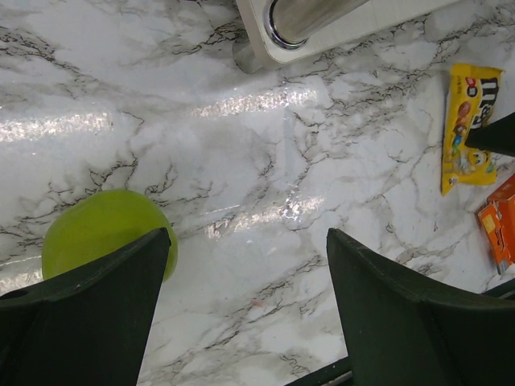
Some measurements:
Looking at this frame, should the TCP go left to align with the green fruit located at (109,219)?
yes
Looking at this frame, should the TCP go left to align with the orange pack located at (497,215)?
no
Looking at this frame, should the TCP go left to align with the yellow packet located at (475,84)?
no
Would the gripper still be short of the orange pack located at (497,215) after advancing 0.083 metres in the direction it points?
yes
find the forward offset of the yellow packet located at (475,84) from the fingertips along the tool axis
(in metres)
approximately 0.208 metres
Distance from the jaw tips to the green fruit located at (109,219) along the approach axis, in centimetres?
approximately 1.3 centimetres
